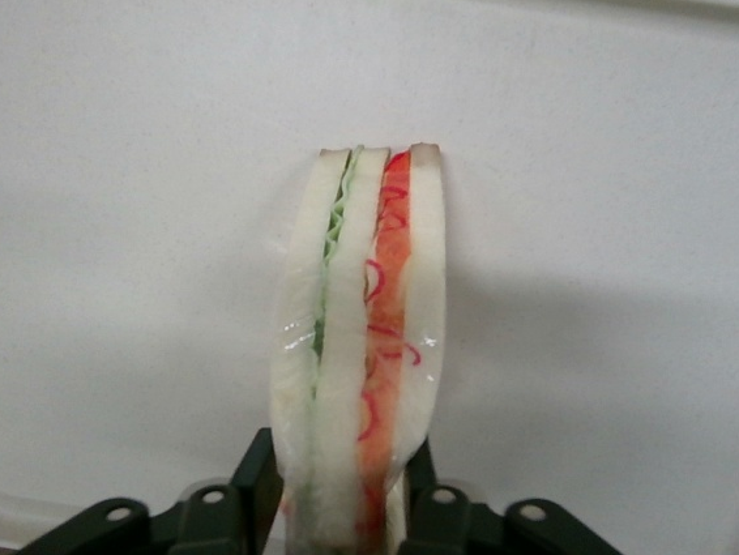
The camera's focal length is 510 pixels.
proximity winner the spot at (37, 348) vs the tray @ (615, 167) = tray @ (615, 167)
